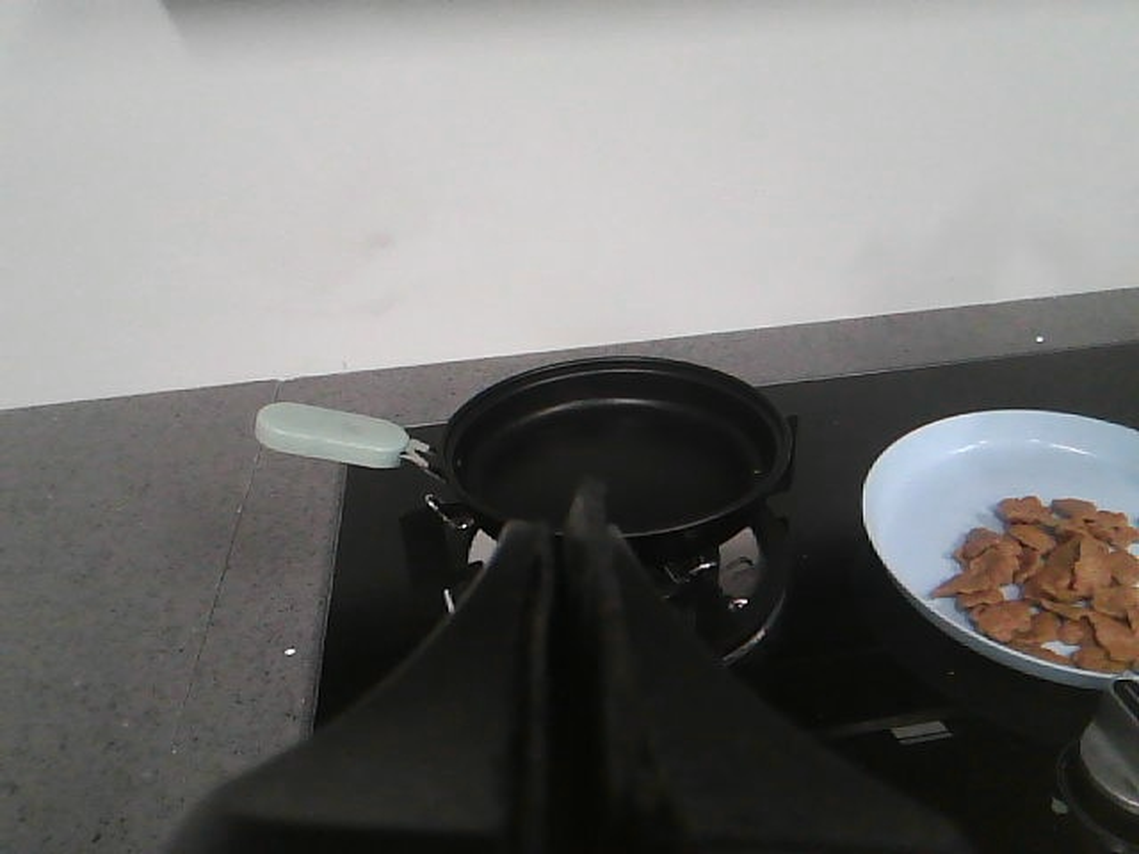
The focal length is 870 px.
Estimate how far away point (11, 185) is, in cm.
57.7
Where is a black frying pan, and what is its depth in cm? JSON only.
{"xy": [686, 445], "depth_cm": 45.0}
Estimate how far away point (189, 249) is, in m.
0.617
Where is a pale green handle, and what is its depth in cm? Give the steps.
Pixel: (294, 427)
Edge pixels: (257, 422), (406, 449)
Size in pixels = sqrt((406 - 257)**2 + (449 - 422)**2) = 151 px
True size ~ 6.4 cm
Distance = focal length * true size / size in pixels = 870 * 6.4 / 151 = 36.9 cm
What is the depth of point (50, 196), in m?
0.585
